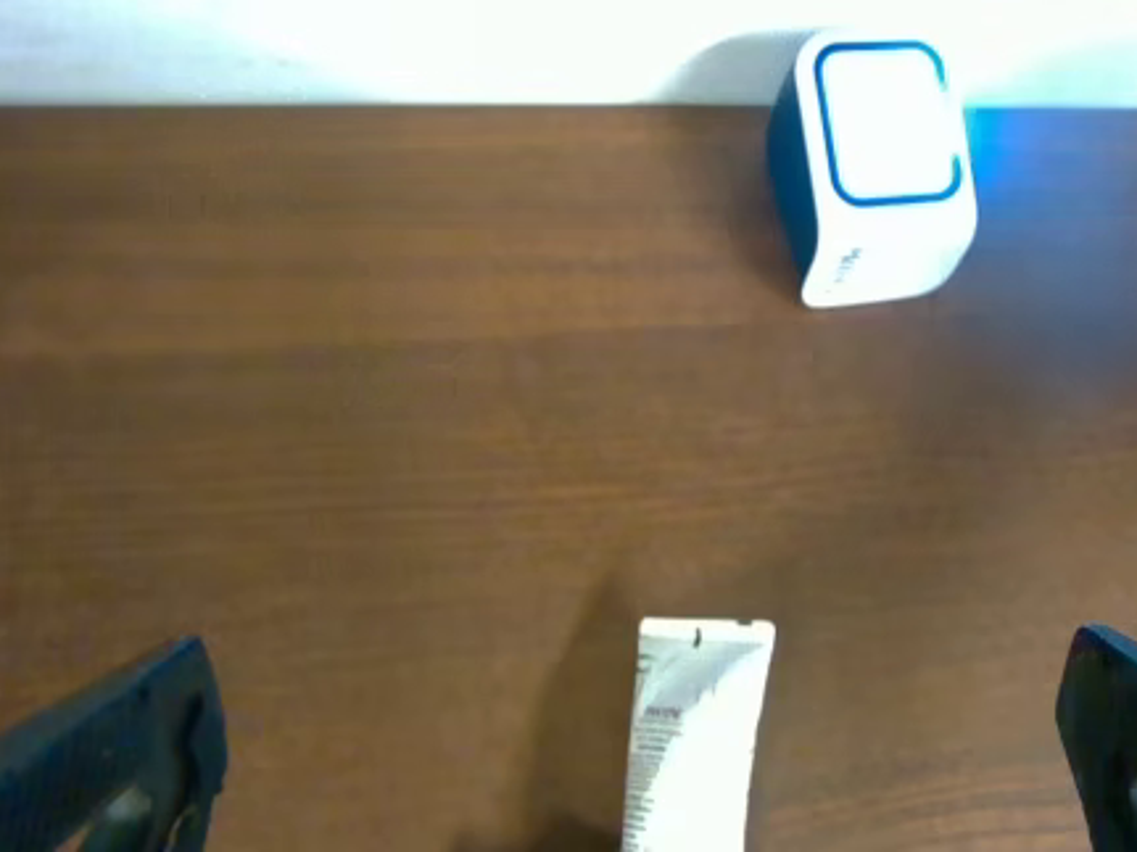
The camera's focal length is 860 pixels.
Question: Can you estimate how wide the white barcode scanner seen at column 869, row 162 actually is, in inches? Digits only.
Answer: 4.1

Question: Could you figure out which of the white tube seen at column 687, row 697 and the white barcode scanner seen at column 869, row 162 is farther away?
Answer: white barcode scanner

